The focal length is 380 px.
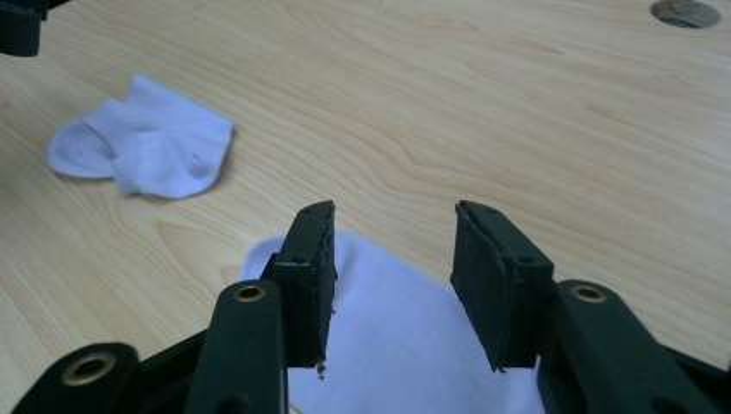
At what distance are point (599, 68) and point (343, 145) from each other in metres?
0.195

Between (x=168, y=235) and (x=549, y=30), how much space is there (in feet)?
1.053

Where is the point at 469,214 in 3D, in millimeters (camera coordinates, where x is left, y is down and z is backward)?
(-26, 2, -92)

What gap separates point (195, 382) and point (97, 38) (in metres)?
0.422

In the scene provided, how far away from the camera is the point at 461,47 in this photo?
297mm

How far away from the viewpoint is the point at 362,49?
1.006ft

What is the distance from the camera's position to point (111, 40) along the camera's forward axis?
349mm

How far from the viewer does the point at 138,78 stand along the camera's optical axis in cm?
26.1

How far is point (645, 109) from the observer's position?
240 millimetres

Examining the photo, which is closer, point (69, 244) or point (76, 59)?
point (69, 244)

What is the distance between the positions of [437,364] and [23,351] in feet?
0.638

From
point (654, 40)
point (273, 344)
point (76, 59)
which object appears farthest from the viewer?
point (76, 59)

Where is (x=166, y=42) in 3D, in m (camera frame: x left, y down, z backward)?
(0.180, -0.151, -0.339)

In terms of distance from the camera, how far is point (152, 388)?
61mm

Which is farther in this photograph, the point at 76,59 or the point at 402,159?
the point at 76,59

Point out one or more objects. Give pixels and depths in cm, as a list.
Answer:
- sock (397, 337): 16.5 cm

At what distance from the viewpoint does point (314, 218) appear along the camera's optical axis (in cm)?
9.7

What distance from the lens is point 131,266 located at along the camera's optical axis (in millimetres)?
201
